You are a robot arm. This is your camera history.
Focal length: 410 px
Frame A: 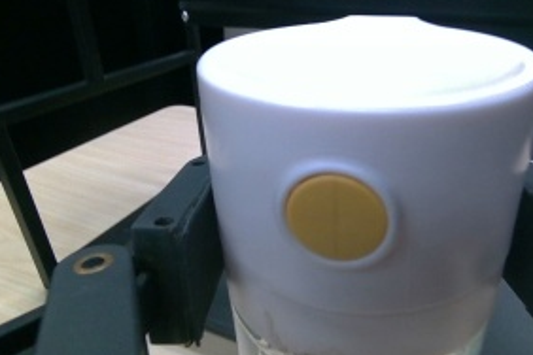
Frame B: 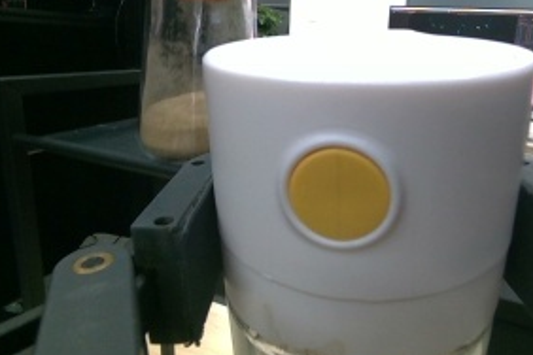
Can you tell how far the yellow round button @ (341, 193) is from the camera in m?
Maybe 0.059 m.
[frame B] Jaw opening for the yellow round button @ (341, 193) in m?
It measures about 0.015 m.
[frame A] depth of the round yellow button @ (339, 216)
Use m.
Depth: 0.059 m.
